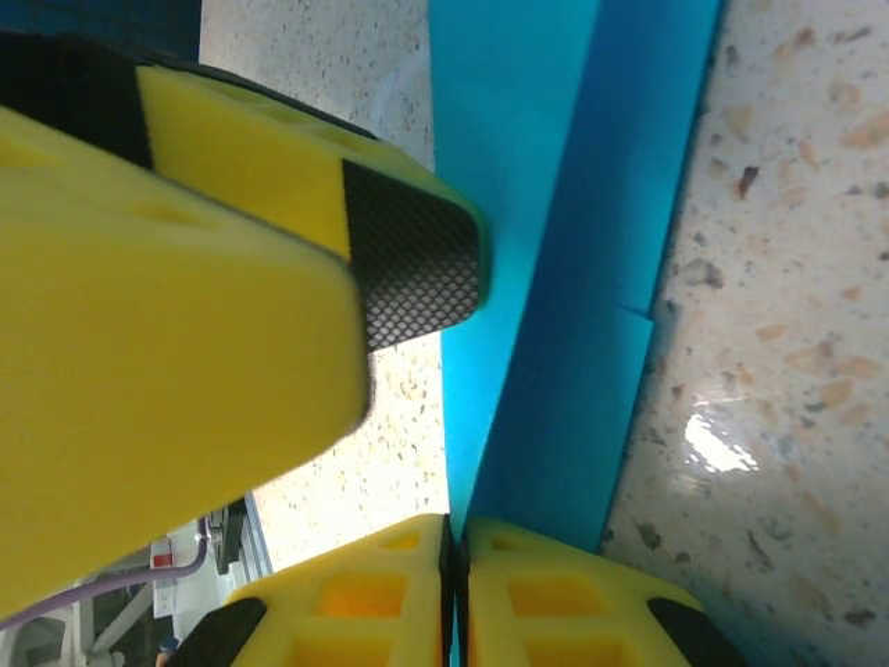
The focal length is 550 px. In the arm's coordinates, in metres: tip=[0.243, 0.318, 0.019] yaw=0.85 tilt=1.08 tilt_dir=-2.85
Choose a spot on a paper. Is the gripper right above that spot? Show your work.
Paper: at (554, 278)
Going straight down, the gripper lands at: (520, 526)
Offset right in the picture ≈ 0.021 m
Offset up in the picture ≈ 0.043 m
Picture right, in the arm's axes = (cos(yaw), sin(yaw)) = (cos(0.85), sin(0.85)) = (0.660, 0.751)
Picture up, in the arm's axes = (-sin(yaw), cos(yaw)) = (-0.751, 0.660)
Move = offset right × picture right + offset up × picture up = 0.021 × (0.660, 0.751) + 0.043 × (-0.751, 0.660) = (-0.018, 0.044) m
Goal = tip + move = (0.243, 0.318) + (-0.018, 0.044) = (0.225, 0.362) m
Length of the move = √((-0.018)² + 0.044²) = 0.048 m
Lined up (within 0.02 m)? 0.048 ≥ 0.02, so no
